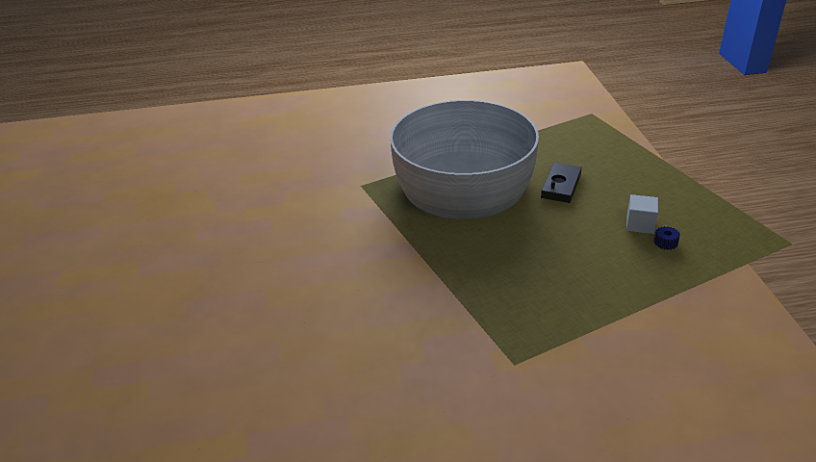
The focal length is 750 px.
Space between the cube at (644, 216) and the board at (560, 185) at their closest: 7 cm
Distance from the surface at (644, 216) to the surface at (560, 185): 12 cm
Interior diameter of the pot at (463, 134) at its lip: 18 cm
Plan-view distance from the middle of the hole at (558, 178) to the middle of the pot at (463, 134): 13 cm
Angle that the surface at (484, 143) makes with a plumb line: 19 degrees
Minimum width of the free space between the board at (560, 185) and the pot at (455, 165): 2 cm
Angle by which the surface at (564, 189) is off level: 1 degree
